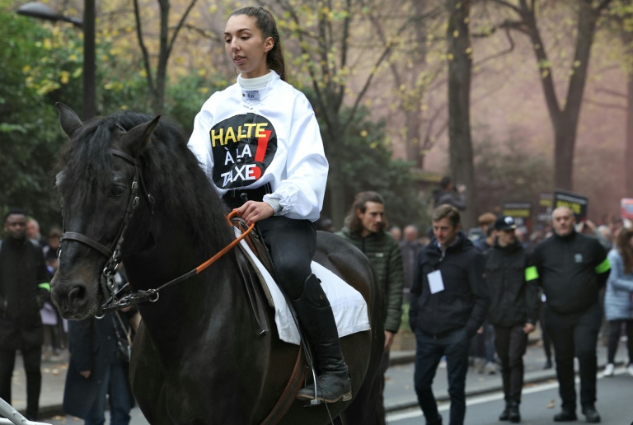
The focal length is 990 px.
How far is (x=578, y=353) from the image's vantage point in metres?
11.0

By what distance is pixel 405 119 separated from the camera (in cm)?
5028

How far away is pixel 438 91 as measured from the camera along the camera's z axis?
49.0 m

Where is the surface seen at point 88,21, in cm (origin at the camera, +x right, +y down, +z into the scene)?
(-290, -244, 1261)

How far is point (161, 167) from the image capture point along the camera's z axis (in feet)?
13.9

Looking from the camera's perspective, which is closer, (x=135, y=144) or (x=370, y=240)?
(x=135, y=144)

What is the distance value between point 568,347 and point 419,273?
7.43 ft

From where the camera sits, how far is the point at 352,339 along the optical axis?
5.59 m

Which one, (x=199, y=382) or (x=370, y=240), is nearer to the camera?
(x=199, y=382)

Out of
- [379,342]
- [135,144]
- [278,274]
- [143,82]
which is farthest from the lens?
[143,82]

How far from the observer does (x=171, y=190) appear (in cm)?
429

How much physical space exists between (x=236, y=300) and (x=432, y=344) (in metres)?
5.21

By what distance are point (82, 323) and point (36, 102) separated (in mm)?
11282

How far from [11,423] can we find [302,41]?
14451 mm

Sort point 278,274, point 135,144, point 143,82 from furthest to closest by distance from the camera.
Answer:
1. point 143,82
2. point 278,274
3. point 135,144

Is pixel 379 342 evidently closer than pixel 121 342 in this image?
Yes

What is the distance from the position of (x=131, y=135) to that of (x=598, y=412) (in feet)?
28.3

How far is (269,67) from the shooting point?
5.32m

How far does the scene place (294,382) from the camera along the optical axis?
4.87 m

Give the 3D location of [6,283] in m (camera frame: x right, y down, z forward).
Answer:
(-3.08, 0.71, 9.84)

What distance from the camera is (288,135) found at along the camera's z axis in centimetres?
502

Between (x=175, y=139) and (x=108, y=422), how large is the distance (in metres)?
6.88

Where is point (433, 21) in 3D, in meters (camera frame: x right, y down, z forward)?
(2.88, -4.71, 24.45)
